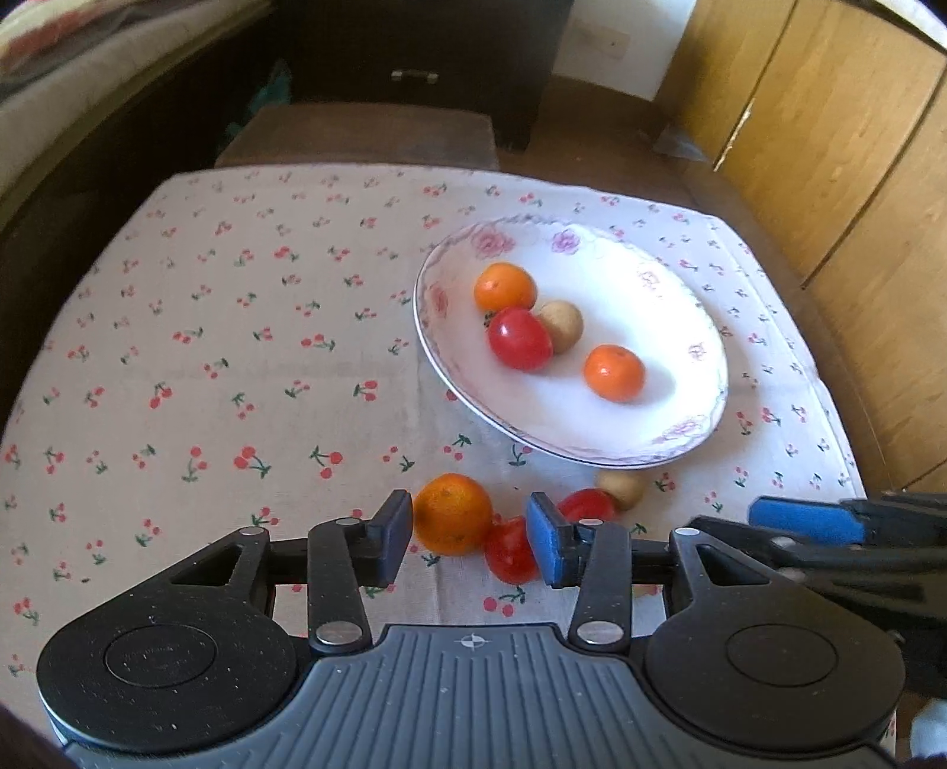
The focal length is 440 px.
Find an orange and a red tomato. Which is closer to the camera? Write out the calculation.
Orange: at (451, 508), depth ≈ 16.6 cm
Red tomato: at (518, 338), depth ≈ 22.5 cm
Depths: 16.6 < 22.5
Closer to the camera: orange
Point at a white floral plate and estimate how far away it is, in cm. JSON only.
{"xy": [633, 303], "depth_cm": 28.6}
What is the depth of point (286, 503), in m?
0.186
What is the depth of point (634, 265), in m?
0.287
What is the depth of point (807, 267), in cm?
64.6
